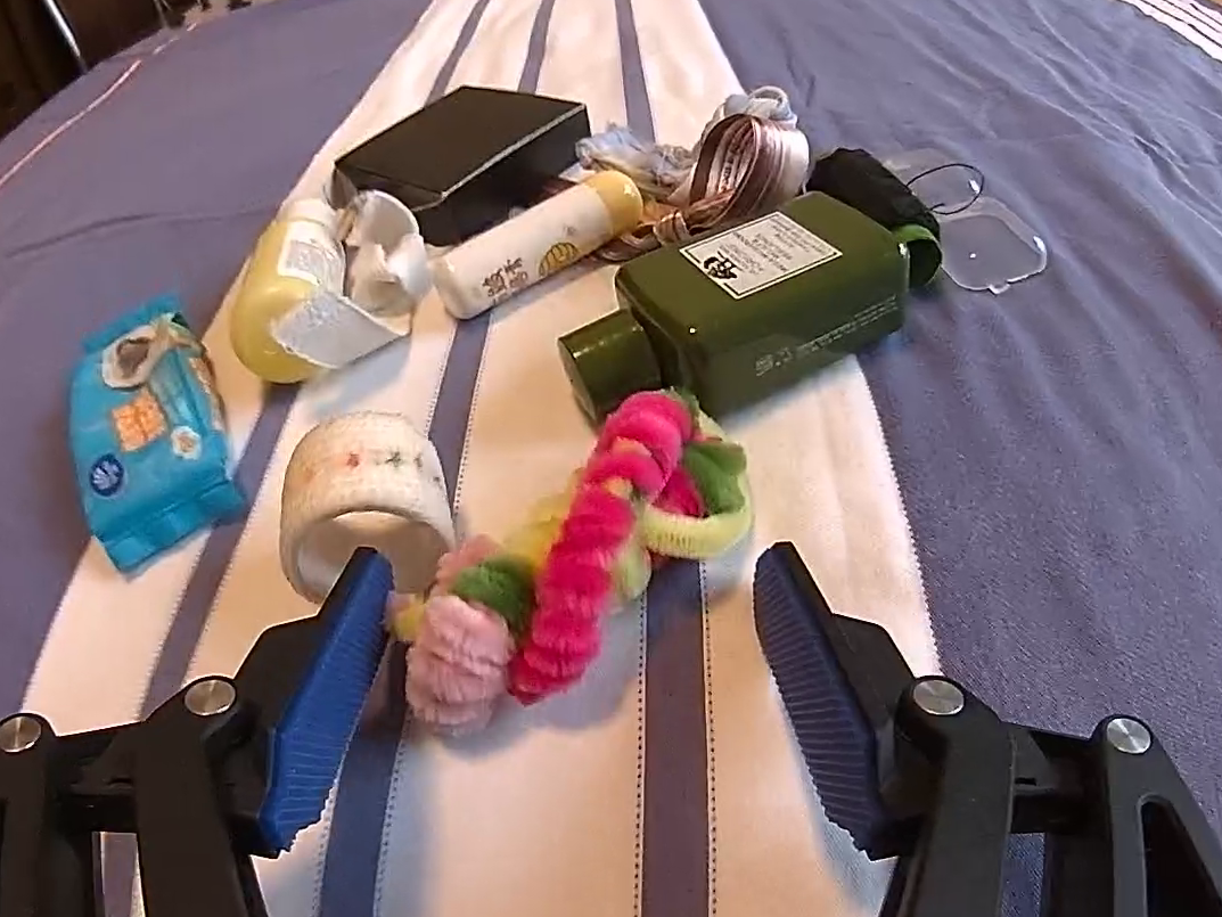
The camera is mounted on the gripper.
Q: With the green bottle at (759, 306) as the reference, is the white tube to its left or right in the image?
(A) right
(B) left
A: B
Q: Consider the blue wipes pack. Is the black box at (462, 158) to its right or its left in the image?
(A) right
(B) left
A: A
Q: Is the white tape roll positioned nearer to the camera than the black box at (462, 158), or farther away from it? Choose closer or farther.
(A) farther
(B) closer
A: B
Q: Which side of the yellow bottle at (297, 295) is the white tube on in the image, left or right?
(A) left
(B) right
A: B
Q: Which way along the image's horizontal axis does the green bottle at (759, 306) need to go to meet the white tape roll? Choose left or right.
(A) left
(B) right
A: A
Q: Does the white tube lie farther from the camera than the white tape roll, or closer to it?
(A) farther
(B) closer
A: A
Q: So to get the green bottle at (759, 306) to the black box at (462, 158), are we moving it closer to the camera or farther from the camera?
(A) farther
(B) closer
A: A
